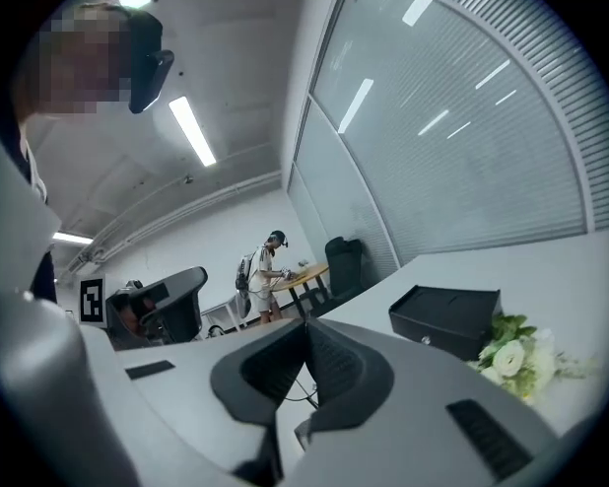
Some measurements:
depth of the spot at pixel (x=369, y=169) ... 0.95 m
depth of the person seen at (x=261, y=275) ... 1.85 m
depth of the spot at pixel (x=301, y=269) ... 2.41 m
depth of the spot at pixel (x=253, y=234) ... 3.18 m
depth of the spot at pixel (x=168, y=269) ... 2.82 m
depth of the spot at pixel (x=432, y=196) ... 0.62 m
